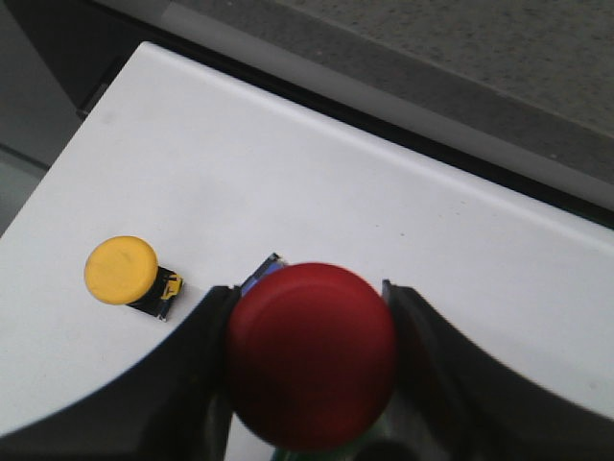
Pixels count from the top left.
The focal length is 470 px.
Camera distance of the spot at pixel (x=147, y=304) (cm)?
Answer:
28.4 cm.
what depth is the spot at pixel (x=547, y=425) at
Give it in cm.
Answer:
6.3 cm.
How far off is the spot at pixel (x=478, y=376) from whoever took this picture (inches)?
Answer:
3.1 in.
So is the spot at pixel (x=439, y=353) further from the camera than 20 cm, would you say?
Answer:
No.
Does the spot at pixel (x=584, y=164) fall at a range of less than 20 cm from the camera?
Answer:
No.
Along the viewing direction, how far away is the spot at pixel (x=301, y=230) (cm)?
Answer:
34.3 cm.
